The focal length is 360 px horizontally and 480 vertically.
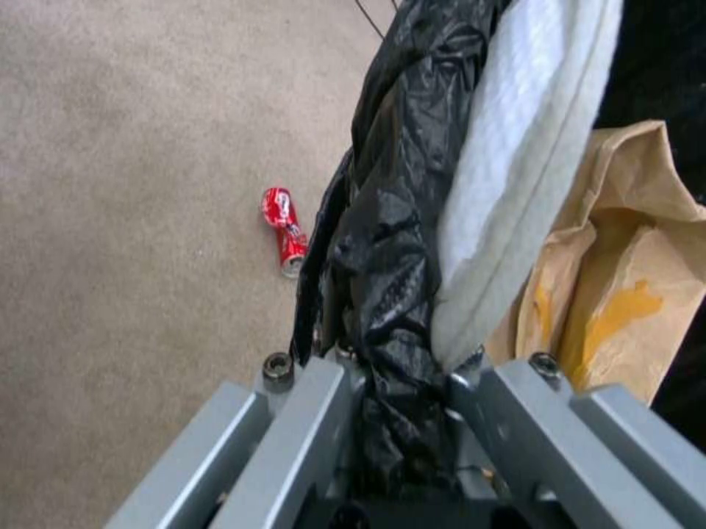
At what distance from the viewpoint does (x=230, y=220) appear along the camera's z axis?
2.162 feet

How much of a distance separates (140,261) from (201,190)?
156mm

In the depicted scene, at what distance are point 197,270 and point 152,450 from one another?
21.6cm

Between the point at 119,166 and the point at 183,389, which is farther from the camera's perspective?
the point at 119,166

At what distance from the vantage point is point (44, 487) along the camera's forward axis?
38.3cm

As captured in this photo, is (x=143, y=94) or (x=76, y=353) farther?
(x=143, y=94)

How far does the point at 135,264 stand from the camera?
539 mm

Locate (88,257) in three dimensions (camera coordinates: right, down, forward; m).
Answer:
(-0.379, -0.005, 0.510)

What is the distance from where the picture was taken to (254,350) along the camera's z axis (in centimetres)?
56.8

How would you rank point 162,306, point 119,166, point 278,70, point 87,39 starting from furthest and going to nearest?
point 278,70
point 87,39
point 119,166
point 162,306

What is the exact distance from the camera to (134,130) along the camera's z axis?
0.645m

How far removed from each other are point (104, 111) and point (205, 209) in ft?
0.724

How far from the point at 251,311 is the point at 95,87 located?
1.394ft

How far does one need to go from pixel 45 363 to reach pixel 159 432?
14.6 cm

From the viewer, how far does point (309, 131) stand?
0.899 metres

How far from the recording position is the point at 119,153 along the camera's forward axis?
24.06 inches

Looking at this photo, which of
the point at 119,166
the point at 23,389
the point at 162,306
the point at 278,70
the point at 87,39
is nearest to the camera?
the point at 23,389

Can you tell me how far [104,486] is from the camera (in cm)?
40.6

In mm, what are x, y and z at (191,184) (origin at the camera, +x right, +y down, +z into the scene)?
(-295, -107, 654)

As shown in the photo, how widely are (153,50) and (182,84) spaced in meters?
0.087

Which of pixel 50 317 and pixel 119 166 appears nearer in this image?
pixel 50 317

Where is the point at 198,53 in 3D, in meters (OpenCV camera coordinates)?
(-0.360, -0.362, 0.829)

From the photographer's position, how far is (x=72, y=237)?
0.512 meters
